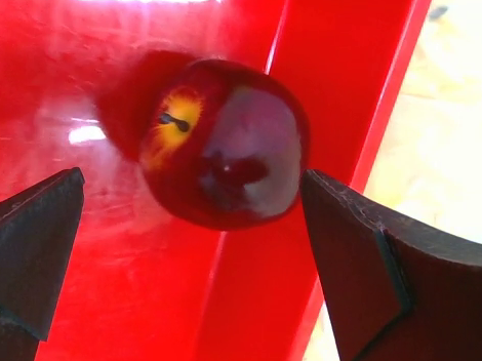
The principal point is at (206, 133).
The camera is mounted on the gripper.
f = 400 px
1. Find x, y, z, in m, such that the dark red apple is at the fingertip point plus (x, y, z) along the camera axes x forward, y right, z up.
(0.006, 0.013, 0.012)
